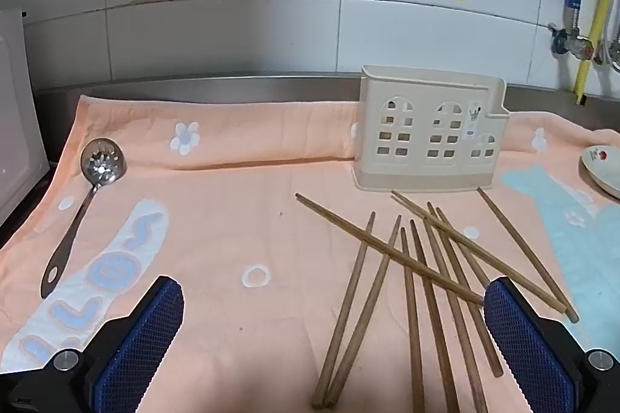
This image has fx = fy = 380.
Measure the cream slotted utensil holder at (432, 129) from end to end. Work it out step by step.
Physical size ≈ 15.7 cm
Edge pixels: (427, 191), (436, 70)
Size in pixels = sqrt((436 - 427)^2 + (191 - 70)^2) = 121 px
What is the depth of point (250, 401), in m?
0.211
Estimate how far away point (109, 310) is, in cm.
26.2
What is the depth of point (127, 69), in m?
0.463
